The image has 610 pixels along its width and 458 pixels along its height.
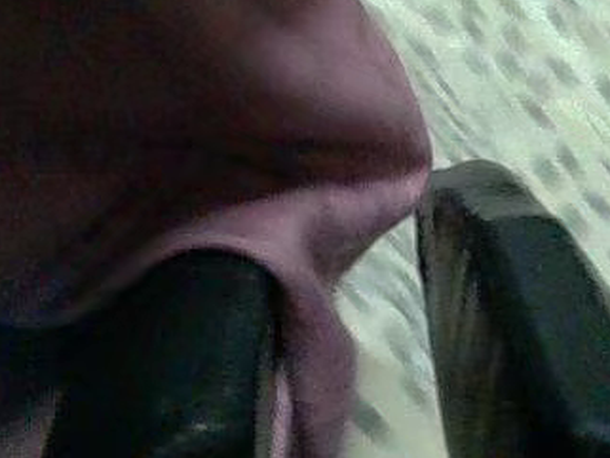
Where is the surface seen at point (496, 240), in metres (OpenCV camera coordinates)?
(0.018, 0.001, 0.073)

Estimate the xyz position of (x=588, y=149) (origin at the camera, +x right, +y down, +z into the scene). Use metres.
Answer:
(0.074, -0.021, 0.207)

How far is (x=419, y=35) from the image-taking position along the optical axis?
206mm

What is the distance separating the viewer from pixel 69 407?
0.063 meters

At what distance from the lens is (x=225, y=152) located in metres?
0.089

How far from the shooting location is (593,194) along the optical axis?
0.198 meters

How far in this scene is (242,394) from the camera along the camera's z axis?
6.2 cm

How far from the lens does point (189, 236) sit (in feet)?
0.237

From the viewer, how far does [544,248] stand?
7.3cm

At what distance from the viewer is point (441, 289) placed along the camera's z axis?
8.4 cm

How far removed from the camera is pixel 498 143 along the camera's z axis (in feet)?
0.641
